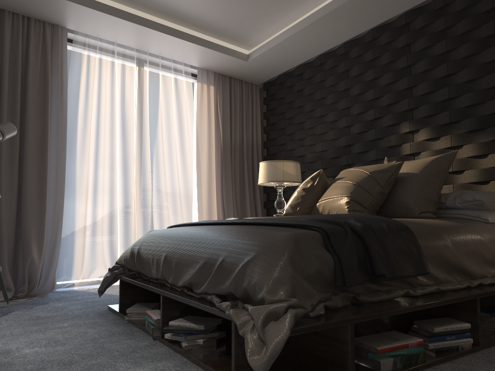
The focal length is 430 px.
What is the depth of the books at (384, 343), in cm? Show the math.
Edge pixels: (354, 338), (423, 342)
Physical span ≈ 28.9 cm
Span in the image = √((423 − 354)² + (342 − 338)²) = 69 px
Depth = focal length × physical span ÷ span in the image = 430 × 28.9 ÷ 69 = 180.1 cm
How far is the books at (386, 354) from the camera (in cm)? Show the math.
Edge pixels: (356, 352), (425, 351)
Physical span ≈ 28.7 cm
Span in the image = √((425 − 356)² + (352 − 351)²) = 69 px
Depth = focal length × physical span ÷ span in the image = 430 × 28.7 ÷ 69 = 178.9 cm
